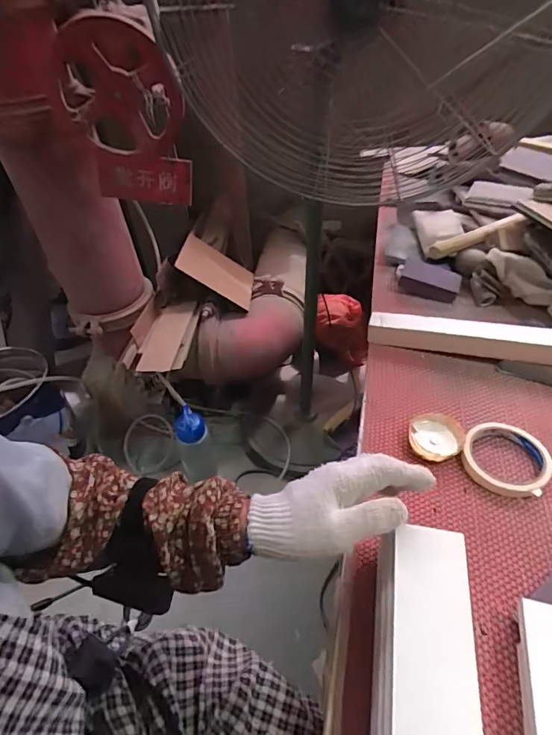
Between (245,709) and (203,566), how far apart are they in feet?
0.513

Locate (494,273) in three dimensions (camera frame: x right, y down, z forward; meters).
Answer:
(0.363, -0.157, 0.727)

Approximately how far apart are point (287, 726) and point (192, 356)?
0.960 metres

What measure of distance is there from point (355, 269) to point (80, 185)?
3.316 ft

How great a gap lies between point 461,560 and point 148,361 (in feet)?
2.833

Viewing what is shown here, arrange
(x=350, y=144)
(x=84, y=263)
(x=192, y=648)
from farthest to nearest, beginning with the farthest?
(x=350, y=144), (x=84, y=263), (x=192, y=648)

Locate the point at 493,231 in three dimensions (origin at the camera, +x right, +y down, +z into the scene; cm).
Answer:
(37.3, -23.4, 75.2)

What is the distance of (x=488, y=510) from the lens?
1.564 ft

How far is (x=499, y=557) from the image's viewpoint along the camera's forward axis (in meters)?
0.445

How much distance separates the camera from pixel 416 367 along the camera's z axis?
62.5cm

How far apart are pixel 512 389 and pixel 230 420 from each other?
0.979 meters

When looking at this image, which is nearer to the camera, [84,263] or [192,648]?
[192,648]

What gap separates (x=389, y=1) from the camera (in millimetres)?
621

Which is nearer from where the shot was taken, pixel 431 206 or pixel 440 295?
pixel 440 295

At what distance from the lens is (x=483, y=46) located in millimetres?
1226

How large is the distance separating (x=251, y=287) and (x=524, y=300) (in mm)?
795

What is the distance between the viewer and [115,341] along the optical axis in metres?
1.186

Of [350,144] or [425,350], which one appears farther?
[350,144]

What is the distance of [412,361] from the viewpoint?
635 mm

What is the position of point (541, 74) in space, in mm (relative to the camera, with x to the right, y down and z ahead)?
(759, -838, 1254)

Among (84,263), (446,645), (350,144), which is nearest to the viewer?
(446,645)

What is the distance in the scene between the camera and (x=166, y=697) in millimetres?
396

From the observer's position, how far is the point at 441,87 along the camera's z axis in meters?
1.333
